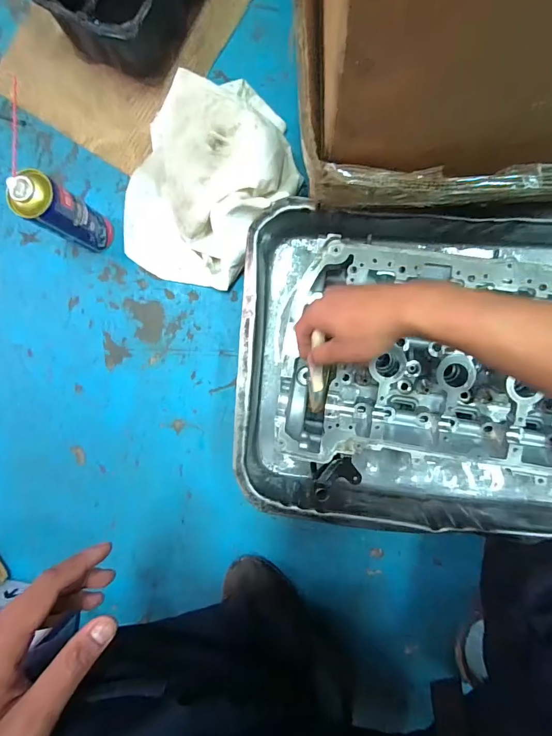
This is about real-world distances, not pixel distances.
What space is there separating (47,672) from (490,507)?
575mm

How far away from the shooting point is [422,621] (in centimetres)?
62.1

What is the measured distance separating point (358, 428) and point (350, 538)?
0.756 ft

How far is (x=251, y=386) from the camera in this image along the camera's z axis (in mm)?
540

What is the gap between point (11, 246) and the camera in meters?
0.664

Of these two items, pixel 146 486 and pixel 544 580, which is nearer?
pixel 544 580

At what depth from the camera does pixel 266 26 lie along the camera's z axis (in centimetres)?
62.8

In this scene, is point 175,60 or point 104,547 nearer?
point 104,547

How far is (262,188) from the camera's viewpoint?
0.549 metres

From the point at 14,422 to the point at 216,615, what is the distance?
493 mm

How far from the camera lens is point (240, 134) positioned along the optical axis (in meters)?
0.558

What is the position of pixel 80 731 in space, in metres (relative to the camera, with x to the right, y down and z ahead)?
(-0.129, 0.239, 0.253)

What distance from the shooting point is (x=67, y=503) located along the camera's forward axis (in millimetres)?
672

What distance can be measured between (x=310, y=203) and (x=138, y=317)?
0.339 meters

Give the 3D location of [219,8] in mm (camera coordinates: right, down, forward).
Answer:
(-91, -585, 624)

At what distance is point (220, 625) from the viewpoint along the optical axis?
47.9 centimetres

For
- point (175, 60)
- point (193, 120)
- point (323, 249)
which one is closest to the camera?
point (323, 249)

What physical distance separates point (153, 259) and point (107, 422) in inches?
11.32

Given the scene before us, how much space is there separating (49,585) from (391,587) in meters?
0.546

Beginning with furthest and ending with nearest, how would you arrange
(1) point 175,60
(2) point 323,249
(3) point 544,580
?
(1) point 175,60 > (2) point 323,249 > (3) point 544,580

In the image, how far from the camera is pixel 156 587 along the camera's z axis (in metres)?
0.650

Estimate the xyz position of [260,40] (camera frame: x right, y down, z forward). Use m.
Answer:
(-0.026, -0.539, 0.631)

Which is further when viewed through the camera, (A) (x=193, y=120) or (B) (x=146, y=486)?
(B) (x=146, y=486)
